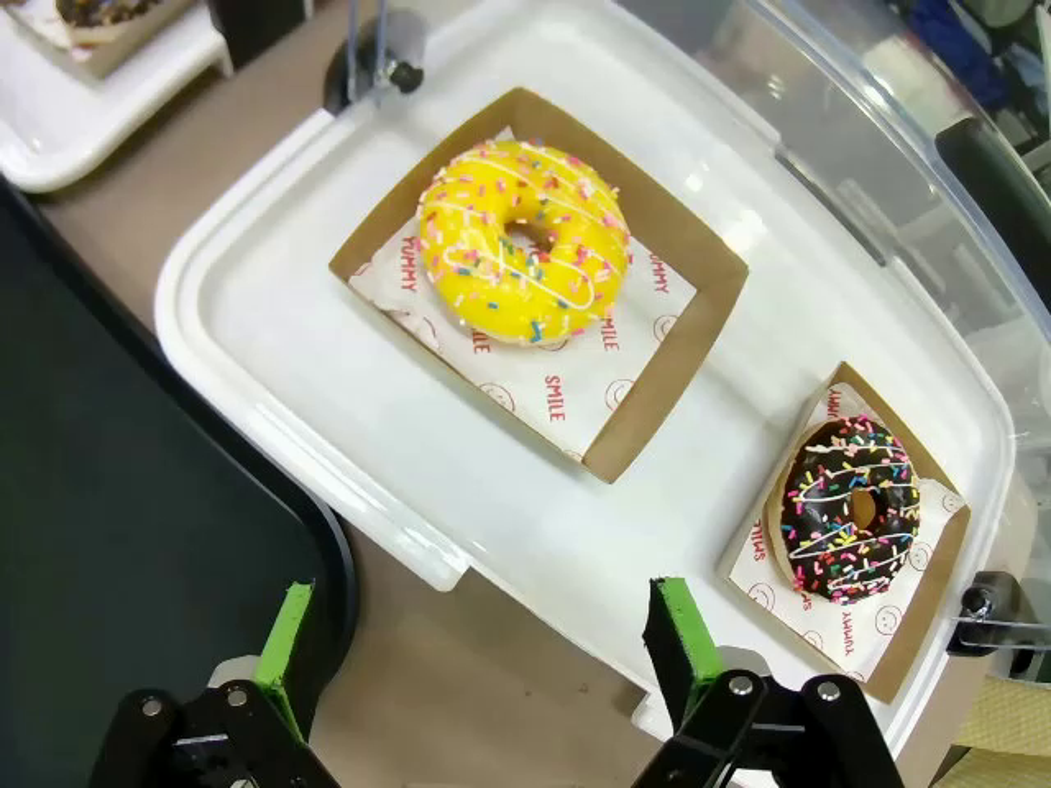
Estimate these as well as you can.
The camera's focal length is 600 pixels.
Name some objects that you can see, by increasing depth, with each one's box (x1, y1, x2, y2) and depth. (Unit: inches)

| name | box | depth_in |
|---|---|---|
| black tray | [0, 184, 358, 788] | 8.5 |
| white plastic tray | [156, 0, 1013, 754] | 9.1 |
| chocolate frosted donut | [767, 415, 920, 604] | 9.7 |
| yellow frosted donut | [419, 141, 629, 345] | 9.8 |
| brown cardboard tray | [721, 363, 971, 703] | 10.3 |
| brown cardboard tray | [330, 89, 747, 483] | 10.7 |

